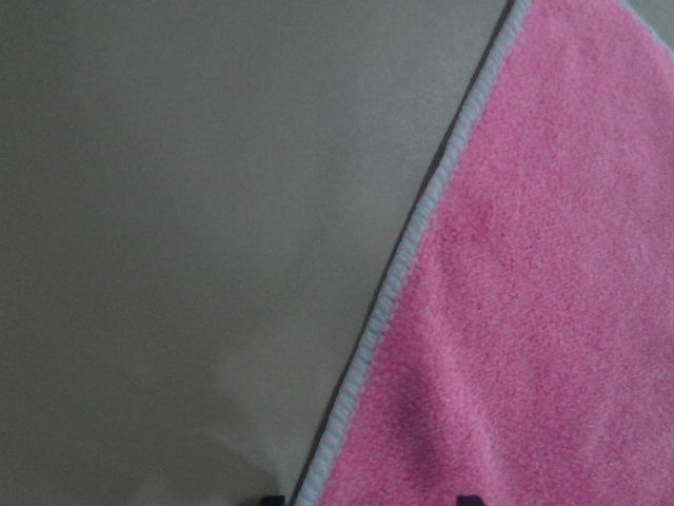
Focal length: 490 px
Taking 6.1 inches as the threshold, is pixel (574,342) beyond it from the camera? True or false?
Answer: True
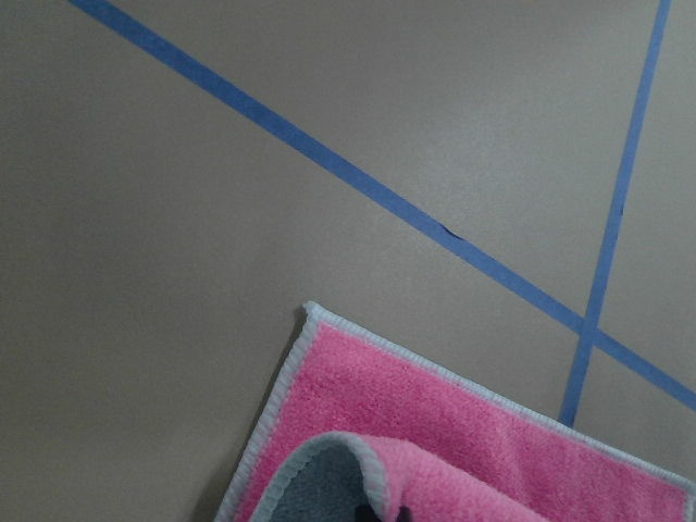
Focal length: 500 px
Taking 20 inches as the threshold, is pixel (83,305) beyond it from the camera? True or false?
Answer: False
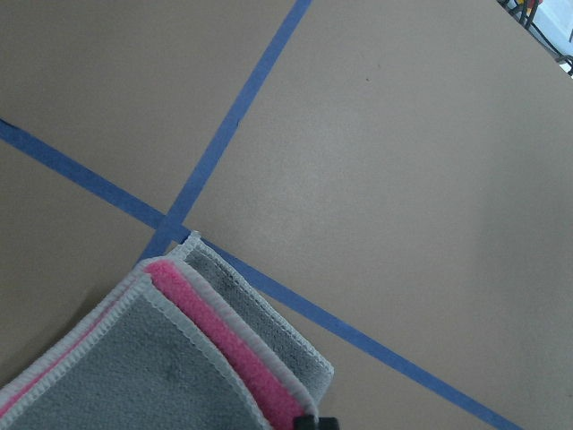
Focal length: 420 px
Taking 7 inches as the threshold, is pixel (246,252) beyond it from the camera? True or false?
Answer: True
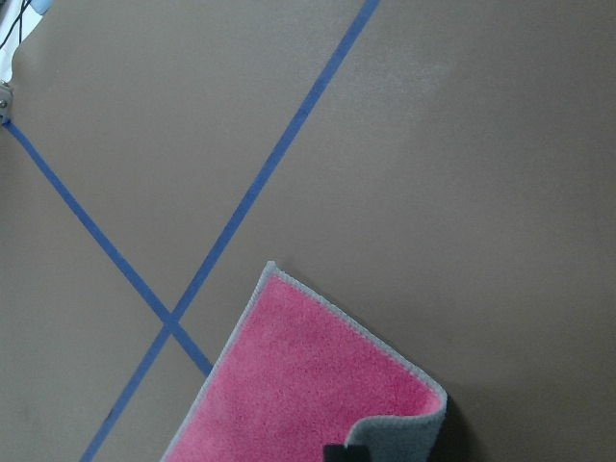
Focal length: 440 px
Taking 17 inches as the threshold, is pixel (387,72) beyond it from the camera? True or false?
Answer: False
